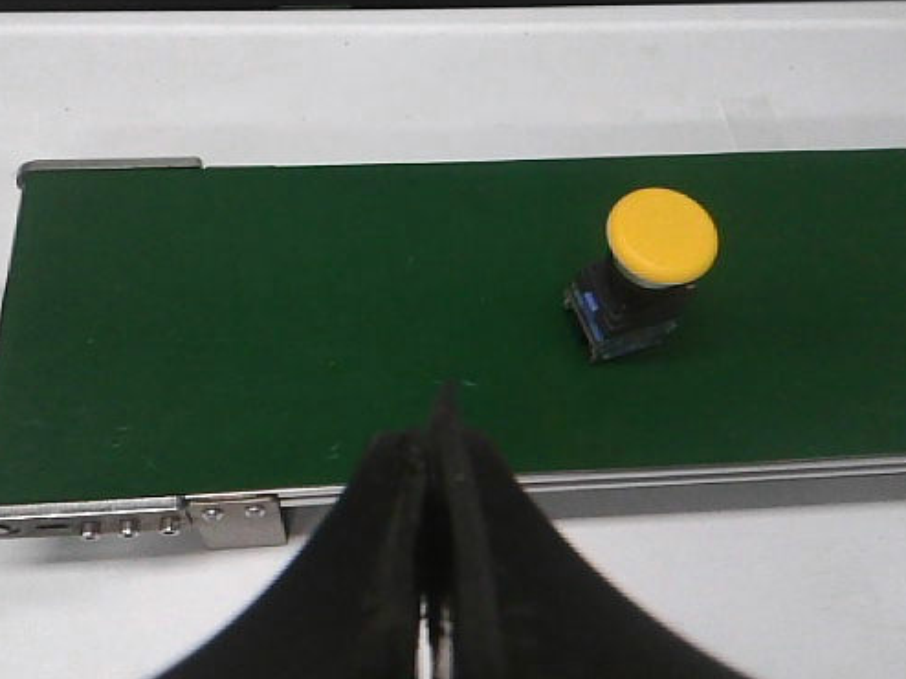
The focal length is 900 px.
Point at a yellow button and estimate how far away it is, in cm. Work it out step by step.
Location: (662, 235)
Opposite edges: (607, 236), (716, 236)
Size in pixels = 716 - 607 = 109 px
Physical size: about 3.8 cm
Distance = focal length * physical size / size in pixels = 900 * 3.8 / 109 = 31.4 cm
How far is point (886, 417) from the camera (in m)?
0.36
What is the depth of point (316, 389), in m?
0.36
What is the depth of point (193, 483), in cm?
33.4
